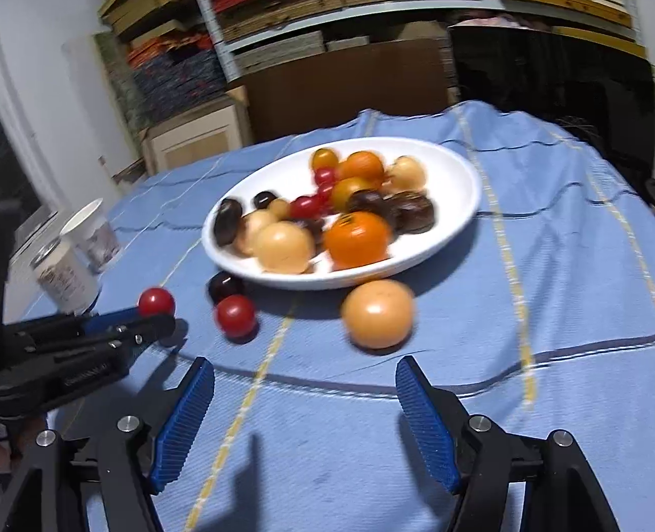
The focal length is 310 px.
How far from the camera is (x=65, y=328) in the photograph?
156 millimetres

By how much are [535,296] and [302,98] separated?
1.234 m

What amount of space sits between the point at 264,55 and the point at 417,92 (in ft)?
2.156

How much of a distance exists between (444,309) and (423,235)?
0.071 meters

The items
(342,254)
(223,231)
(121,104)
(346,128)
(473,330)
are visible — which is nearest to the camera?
(473,330)

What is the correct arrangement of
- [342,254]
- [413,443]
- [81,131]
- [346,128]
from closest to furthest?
[413,443] → [342,254] → [346,128] → [81,131]

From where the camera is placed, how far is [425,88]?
1017 mm

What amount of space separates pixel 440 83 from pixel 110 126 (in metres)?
1.548

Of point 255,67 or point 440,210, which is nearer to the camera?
point 440,210

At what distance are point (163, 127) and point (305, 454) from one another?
64.07 inches

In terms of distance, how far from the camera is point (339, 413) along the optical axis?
0.502ft

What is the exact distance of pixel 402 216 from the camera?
23.9 centimetres

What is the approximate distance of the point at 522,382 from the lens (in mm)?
124

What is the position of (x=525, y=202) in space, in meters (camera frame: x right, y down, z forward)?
(0.192, -0.063, 0.254)

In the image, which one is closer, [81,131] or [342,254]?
[342,254]

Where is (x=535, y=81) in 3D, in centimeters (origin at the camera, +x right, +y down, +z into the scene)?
(183.4, -161.8, 189.6)

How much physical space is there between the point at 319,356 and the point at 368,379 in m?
0.035

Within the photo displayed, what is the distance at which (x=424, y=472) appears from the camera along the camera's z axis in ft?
0.387

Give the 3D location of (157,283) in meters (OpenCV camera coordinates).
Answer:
(-0.178, 0.017, 0.292)

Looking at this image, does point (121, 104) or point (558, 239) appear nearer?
point (558, 239)

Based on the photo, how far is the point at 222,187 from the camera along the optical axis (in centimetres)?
45.7

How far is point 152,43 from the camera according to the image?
44.36 inches

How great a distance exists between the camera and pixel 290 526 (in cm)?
10.8
